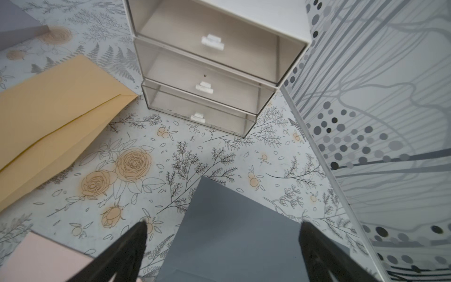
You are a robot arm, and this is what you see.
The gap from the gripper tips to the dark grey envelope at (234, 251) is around 10.6 cm.
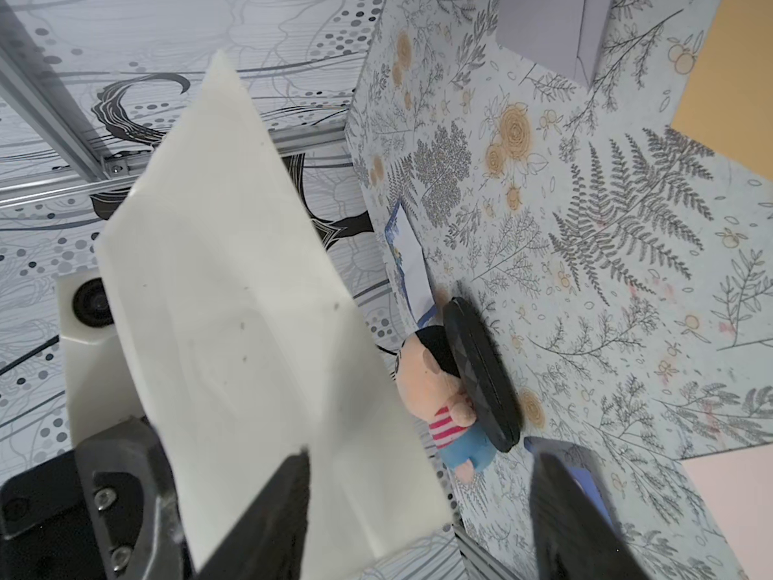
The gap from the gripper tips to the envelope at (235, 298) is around 6.8 cm.
